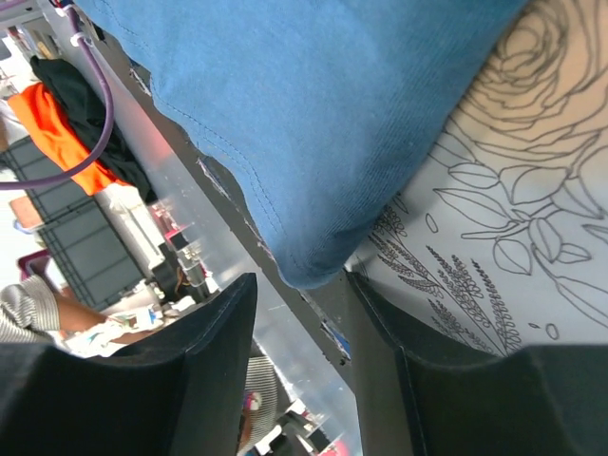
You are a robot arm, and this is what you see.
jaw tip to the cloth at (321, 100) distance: 7.9 cm
